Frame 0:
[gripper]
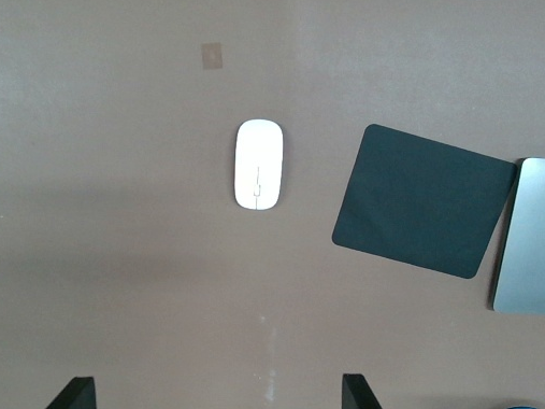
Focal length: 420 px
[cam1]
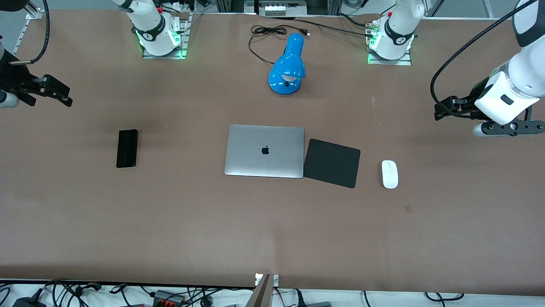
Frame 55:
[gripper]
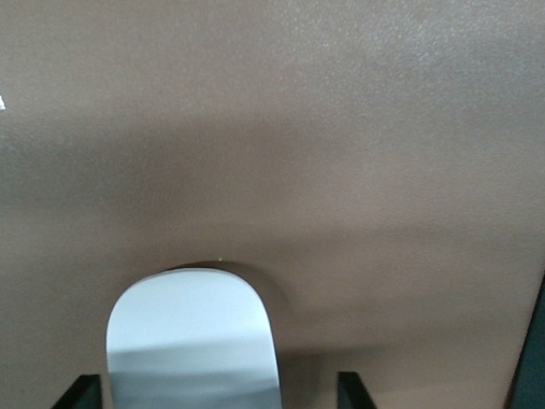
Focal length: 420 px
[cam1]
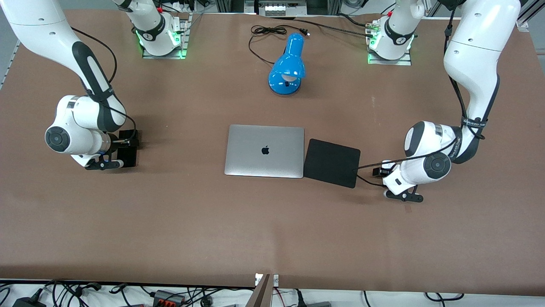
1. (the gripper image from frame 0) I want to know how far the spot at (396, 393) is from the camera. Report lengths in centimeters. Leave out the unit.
60.8
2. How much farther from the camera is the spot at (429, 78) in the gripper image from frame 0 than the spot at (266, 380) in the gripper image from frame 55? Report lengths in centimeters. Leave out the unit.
39.1
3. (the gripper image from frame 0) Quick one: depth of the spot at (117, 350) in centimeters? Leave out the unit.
57.5
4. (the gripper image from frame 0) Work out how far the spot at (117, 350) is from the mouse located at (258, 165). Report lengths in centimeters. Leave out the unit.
33.3
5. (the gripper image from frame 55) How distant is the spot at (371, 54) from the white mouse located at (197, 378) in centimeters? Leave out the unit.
12.2
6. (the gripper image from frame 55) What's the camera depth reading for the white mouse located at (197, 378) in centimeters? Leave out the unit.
14.0
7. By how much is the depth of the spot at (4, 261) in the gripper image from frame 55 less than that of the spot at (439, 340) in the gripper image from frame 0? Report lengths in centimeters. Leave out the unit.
45.2
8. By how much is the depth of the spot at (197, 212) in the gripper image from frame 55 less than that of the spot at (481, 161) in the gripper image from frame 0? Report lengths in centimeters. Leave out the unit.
40.9
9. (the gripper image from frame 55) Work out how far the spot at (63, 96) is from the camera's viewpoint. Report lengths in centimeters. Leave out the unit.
13.3
